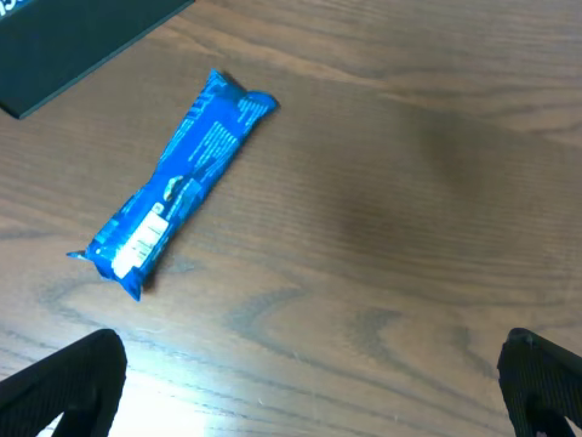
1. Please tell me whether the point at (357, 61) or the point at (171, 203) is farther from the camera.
The point at (357, 61) is the farther one.
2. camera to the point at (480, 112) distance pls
That's 13.7 inches.
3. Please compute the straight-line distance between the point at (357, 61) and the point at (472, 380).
Roughly 11.2 inches.
